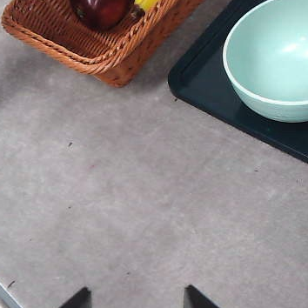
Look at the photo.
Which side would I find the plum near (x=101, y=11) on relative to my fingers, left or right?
left

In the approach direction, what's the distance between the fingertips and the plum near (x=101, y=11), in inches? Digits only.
15.1

